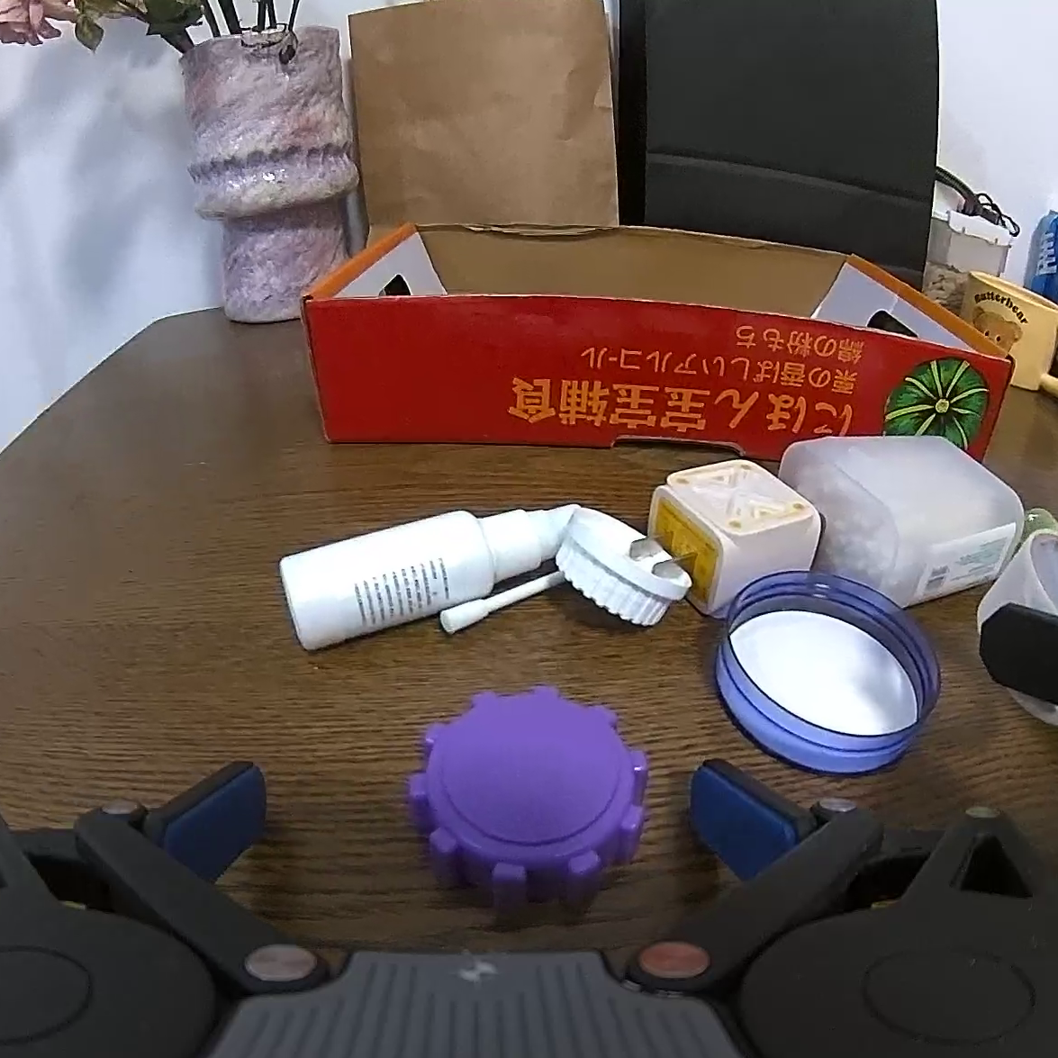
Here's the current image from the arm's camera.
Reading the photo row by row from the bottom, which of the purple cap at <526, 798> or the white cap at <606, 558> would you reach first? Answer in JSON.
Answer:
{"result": "the purple cap"}
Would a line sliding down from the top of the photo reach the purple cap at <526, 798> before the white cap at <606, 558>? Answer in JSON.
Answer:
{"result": "no"}
